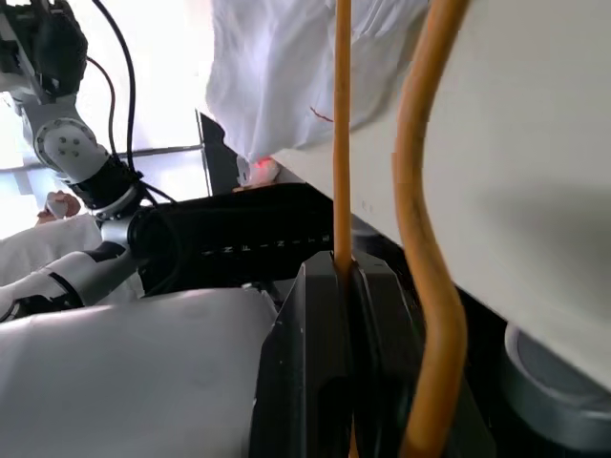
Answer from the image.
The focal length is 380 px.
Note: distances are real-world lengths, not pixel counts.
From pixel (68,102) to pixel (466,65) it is 0.335 metres.
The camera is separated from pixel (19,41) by 0.262 metres.
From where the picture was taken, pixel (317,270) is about 0.076 metres away.
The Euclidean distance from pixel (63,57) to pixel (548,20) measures 0.310 metres.
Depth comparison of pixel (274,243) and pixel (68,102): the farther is pixel (274,243).
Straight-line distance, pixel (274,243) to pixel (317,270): 0.767 metres.
